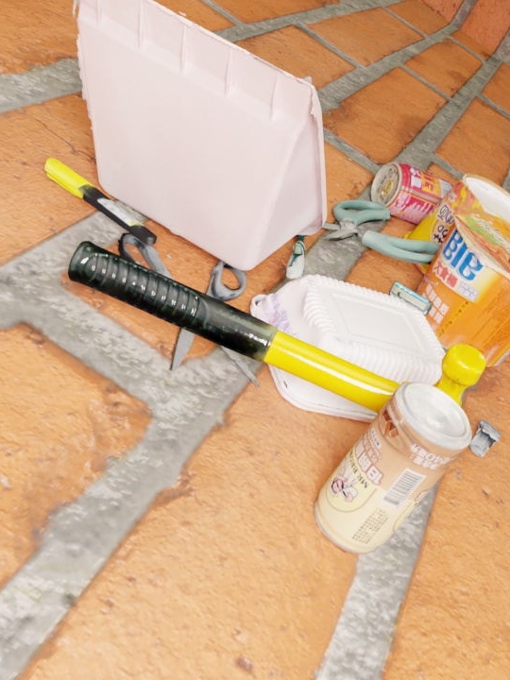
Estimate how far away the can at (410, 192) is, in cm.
110.1
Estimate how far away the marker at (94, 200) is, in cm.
72.1
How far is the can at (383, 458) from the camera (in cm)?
57.7
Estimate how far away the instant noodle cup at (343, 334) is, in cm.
74.7
